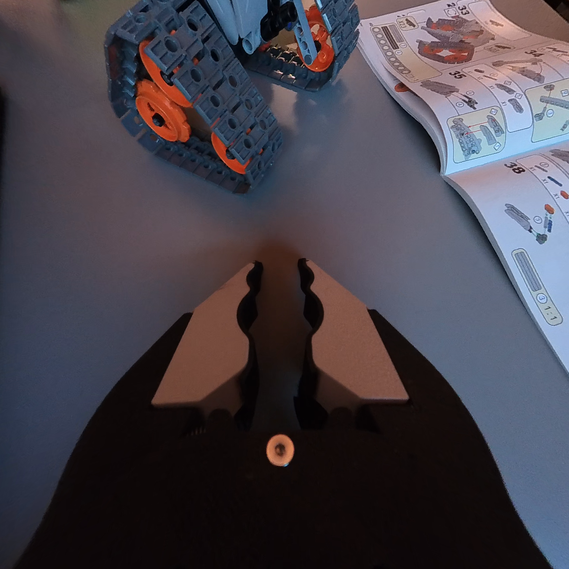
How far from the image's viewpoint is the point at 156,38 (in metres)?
0.103

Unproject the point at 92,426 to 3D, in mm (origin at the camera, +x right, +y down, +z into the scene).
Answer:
(-47, 35, 58)

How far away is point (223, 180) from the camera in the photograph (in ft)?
0.572

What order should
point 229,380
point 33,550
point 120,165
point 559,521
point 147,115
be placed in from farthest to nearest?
point 120,165
point 147,115
point 559,521
point 229,380
point 33,550

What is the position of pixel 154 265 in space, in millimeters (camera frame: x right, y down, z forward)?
(-86, -12, 158)

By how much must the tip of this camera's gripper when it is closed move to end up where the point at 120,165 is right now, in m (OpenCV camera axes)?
(-0.126, -0.079, 0.032)

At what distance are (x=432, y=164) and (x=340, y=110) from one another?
85mm

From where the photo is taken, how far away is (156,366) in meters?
0.073

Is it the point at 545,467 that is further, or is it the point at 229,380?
the point at 545,467

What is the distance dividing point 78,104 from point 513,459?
15.37 inches

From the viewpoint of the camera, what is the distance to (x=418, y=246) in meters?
0.156

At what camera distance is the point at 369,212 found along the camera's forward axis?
16.5 cm

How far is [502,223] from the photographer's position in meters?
0.150

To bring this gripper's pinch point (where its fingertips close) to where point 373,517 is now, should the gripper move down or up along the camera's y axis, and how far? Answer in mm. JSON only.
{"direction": "down", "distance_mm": 54}

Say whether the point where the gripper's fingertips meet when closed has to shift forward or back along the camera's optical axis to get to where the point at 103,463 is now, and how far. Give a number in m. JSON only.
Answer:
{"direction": "back", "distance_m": 0.101}

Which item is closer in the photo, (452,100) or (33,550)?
(33,550)

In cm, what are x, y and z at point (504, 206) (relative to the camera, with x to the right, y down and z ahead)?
(14.1, -5.0, 15.3)

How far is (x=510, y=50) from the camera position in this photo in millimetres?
188

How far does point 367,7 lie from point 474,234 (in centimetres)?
25.2

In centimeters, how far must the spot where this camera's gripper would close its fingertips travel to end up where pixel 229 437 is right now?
11.2

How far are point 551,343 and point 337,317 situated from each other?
137mm

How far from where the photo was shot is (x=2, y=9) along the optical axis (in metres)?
0.252

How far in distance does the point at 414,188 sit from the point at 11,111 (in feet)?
1.115

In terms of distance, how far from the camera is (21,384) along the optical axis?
0.139 metres

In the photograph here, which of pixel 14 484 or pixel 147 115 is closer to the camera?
pixel 14 484

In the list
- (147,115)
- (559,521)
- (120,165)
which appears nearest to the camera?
(559,521)

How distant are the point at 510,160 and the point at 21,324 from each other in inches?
13.61
